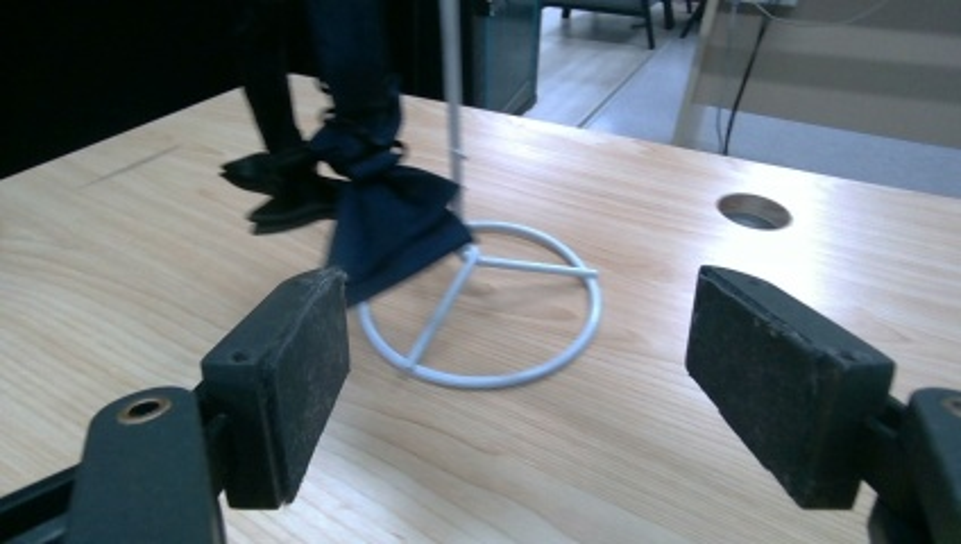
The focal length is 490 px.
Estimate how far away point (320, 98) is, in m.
0.533
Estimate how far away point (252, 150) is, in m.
0.436
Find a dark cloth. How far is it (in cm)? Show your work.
Position in the image: (379, 223)
Endpoints: (329, 254), (453, 192)
Size in pixels = sqrt((453 - 329)^2 + (254 - 192)^2) = 139 px
Real size: about 5.8 cm
Depth = focal length * real size / size in pixels = 490 * 5.8 / 139 = 20.4 cm
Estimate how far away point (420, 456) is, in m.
0.209
